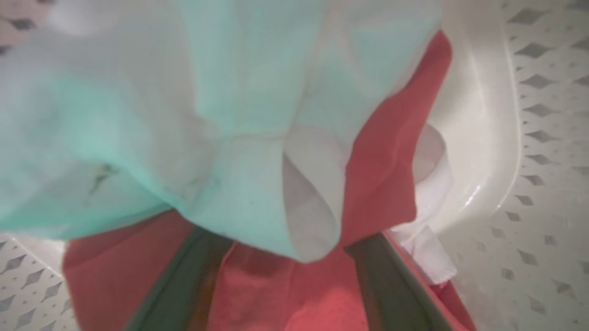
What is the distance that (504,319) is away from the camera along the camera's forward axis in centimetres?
17.4

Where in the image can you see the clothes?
(377, 161)

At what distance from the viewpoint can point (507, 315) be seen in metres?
0.173

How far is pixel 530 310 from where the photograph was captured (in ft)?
0.557
